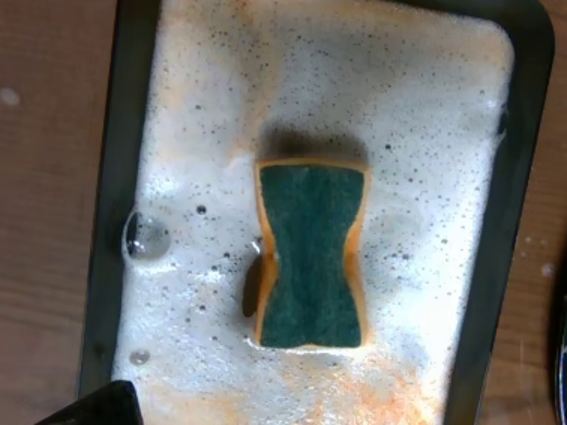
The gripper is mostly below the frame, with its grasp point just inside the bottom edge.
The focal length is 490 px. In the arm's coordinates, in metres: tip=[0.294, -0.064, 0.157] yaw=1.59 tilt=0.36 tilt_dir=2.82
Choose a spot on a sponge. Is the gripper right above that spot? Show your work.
Sponge: at (309, 254)
Where the gripper would land: (318, 276)
Gap right in the picture: about -0.004 m
Gap up in the picture: about 0.010 m
Picture right, in the arm's axes = (cos(yaw), sin(yaw)) = (cos(1.59), sin(1.59)) = (-0.019, 1.000)
Picture up, in the arm's axes = (-sin(yaw), cos(yaw)) = (-1.000, -0.019)
Move = gap right * picture right + gap up * picture up = -0.004 * (-0.019, 1.000) + 0.010 * (-1.000, -0.019) = (-0.010, -0.004) m
Target = tip + move = (0.294, -0.064) + (-0.010, -0.004) = (0.284, -0.068) m
Distance to move = sqrt((-0.010)^2 + (-0.004)^2) = 0.011 m
Lined up (within 0.02 m)? 0.011 < 0.02, so yes
